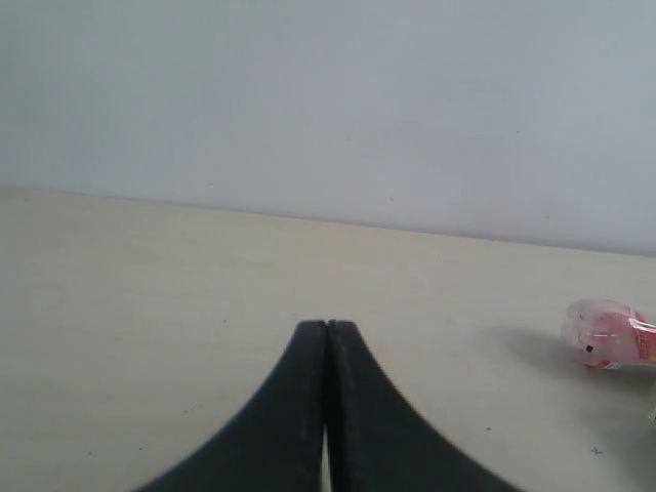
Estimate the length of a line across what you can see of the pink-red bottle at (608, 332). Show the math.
Real size ≈ 6.7 cm
Edge pixels: (608, 299), (608, 369)
Apparent size = 369 - 299 = 70 px
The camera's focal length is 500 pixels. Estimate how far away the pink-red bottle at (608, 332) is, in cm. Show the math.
Depth = focal length · real size / apparent size = 500 · 6.7 / 70 = 47.9 cm
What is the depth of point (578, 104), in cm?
68.5
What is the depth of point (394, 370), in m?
0.451
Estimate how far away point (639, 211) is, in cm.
78.4
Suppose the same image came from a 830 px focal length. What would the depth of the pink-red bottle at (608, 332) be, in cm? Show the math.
Depth = focal length · real size / apparent size = 830 · 6.7 / 70 = 79.4 cm
